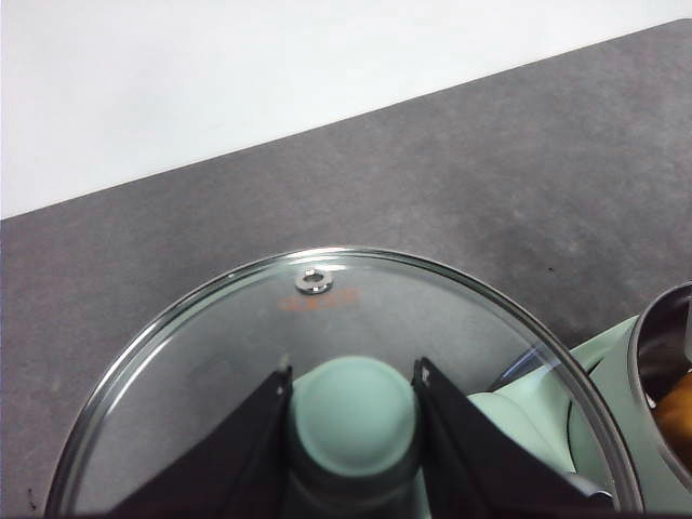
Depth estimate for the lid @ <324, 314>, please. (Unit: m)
0.165
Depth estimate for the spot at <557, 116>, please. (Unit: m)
0.619
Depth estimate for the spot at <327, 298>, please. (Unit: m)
0.168
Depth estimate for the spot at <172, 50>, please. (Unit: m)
0.443
